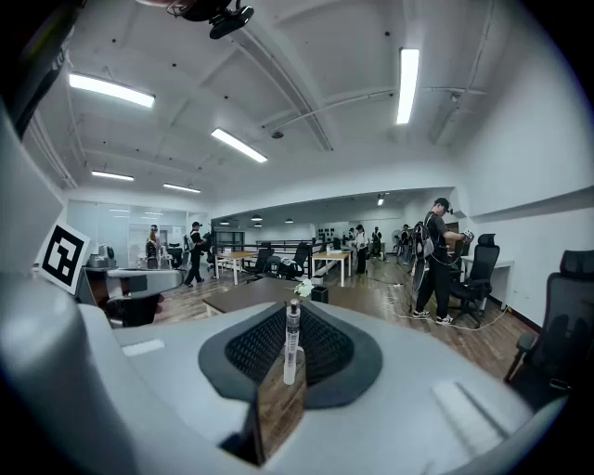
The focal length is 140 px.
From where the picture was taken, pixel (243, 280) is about 3552 mm away.
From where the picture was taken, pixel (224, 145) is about 2922 mm away.
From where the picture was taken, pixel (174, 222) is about 4351 mm away.
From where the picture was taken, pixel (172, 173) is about 3708 mm away.
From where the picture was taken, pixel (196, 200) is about 4827 mm away.
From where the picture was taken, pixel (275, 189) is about 3812 mm away.
